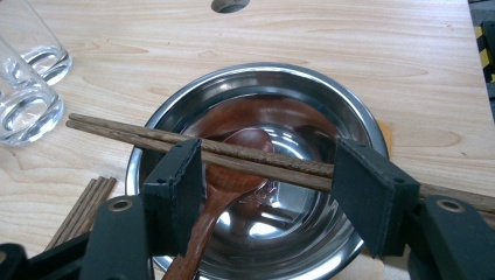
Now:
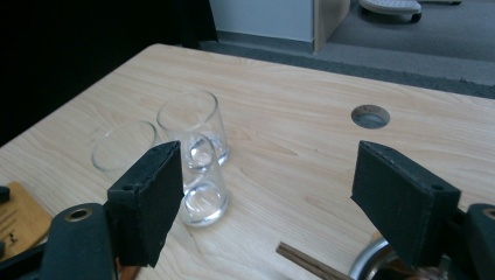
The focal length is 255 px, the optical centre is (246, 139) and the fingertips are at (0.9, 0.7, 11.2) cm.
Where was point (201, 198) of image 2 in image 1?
[28, 113]
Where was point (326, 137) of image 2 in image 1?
[181, 29]
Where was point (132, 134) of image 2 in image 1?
out of view
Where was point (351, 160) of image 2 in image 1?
[204, 44]
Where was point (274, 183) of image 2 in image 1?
[119, 83]
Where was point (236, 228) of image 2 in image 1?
[69, 135]
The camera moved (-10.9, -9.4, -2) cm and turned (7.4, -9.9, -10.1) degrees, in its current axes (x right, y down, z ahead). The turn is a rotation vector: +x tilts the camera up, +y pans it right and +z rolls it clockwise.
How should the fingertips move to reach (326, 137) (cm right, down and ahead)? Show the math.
Match in image 1: (181, 29)
Lens distortion: small
Without the rotation = (181, 29) rotated by (-7.4, 9.9, 10.1) degrees = (244, 63)
Disparity in x = 244 − 326 = -82 px
Pixels from centre = 244 − 246 = -2 px
Depth = (focal length × move right − pixels from centre × move ahead) ÷ disparity = (255 × (-10.9) − (-2) × (-2)) ÷ (-82) = (-2779.5 − 4) ÷ (-82) = -2783.5 ÷ (-82) = 33.9 cm
Right of the camera = (x − centre x) × depth ÷ focal length = (326 − 246) × 33.9 ÷ 255 = 10.6 cm
Down from the camera = (y − centre y) × depth ÷ focal length = (137 − 139) × 33.9 ÷ 255 = -0.3 cm
Offset = (right, down, depth) − fingertips = (10.6, -0.3, 33.9) − (0.9, 0.7, 11.2) = (9.7, -1.0, 22.7) cm
If I closed now, would that point be between the fingertips? no
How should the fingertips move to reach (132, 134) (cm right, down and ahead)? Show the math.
Match in image 1: out of view, so can't triangulate
Depth ≈ 30.1 cm
Right of the camera = (x − centre x) × depth ÷ focal length = (132 − 246) × 30.1 ÷ 255 = -13.5 cm
Down from the camera = (y − centre y) × depth ÷ focal length = (134 − 139) × 30.1 ÷ 255 = -0.6 cm
Offset = (right, down, depth) − fingertips = (-13.5, -0.6, 30.1) − (0.9, 0.7, 11.2) = (-14.4, -1.3, 18.9) cm
If I closed now, would that point be between the fingertips? no
